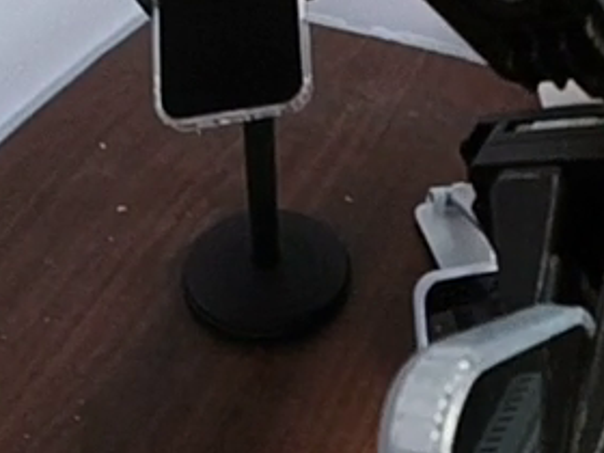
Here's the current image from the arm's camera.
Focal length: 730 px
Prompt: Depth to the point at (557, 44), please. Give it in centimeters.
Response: 14.1 centimeters

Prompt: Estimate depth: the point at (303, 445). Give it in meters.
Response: 0.394 meters

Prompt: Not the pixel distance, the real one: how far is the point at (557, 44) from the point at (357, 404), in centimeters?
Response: 30.9 centimeters

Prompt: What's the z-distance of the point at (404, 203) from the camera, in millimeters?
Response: 543 millimeters

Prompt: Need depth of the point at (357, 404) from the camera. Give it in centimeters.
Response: 41.4 centimeters

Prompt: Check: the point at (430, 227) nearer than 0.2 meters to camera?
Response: No

